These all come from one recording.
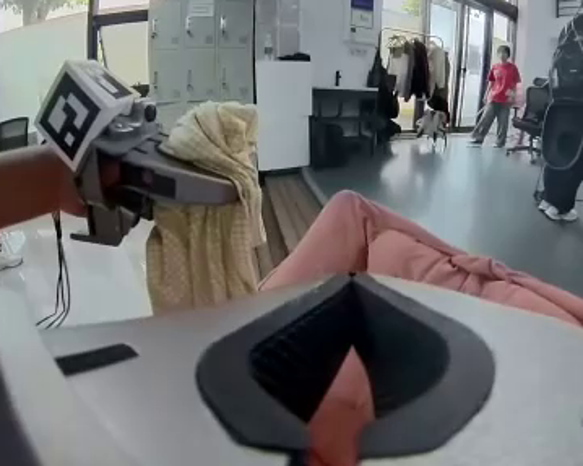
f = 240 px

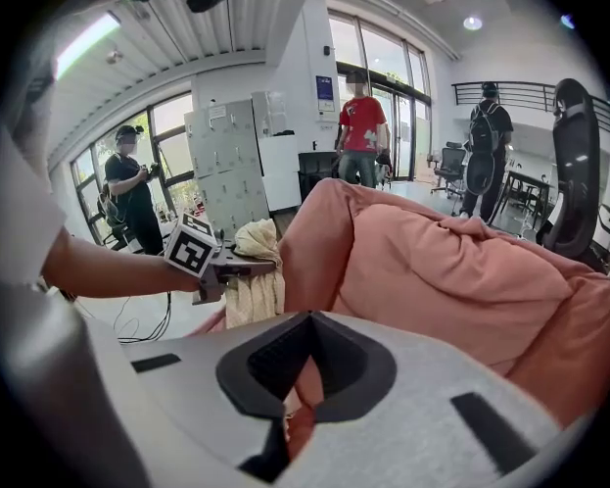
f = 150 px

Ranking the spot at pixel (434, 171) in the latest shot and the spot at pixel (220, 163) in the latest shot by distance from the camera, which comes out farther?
the spot at pixel (434, 171) in the latest shot
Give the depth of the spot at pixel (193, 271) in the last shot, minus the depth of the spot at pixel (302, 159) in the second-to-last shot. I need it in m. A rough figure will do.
-2.2 m
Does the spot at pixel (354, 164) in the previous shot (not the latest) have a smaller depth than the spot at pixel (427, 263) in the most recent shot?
no
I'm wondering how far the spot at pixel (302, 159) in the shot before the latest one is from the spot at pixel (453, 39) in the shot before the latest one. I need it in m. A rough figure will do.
3.3 m
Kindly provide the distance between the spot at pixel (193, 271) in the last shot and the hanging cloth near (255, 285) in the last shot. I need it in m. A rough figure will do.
0.1 m
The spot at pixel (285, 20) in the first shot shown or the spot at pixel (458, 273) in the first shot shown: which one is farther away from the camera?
the spot at pixel (285, 20) in the first shot shown
